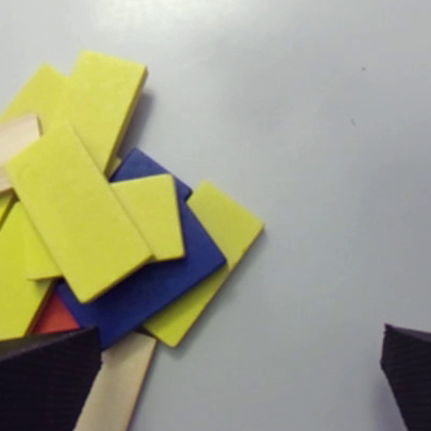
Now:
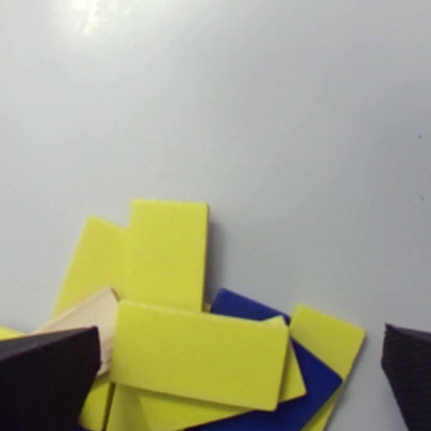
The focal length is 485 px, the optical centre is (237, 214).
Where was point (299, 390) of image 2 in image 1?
[176, 250]
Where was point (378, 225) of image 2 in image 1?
[303, 132]
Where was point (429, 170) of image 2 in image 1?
[366, 99]
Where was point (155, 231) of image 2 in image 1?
[92, 77]
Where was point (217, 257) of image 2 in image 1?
[140, 120]
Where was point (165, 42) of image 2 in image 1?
out of view
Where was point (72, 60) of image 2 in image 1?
out of view
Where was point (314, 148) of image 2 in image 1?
[260, 53]
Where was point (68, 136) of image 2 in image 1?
[50, 1]
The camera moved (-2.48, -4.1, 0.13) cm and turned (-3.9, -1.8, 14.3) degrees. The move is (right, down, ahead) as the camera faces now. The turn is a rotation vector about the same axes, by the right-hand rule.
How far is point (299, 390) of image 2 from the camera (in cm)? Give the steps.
Match in image 1: (176, 250)
Lens distortion: too large to triangulate
Estimated depth ~ 11.7 cm
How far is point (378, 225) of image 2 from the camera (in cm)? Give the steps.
Match in image 1: (303, 132)
Lens distortion: small
Without the rotation = (303, 132) rotated by (3.9, 1.8, -14.3) degrees = (293, 81)
Shift in y = 81 - 225 = -144 px
Pixels from centre = 81 - 214 = -133 px
Depth = (focal length * move down - pixels from centre * move ahead) / shift = (485 * (-4.1) - (-133) * 0.13) / (-144) = (-1988.5 - (-17.29)) / (-144) = -1971.21 / (-144) = 13.7 cm
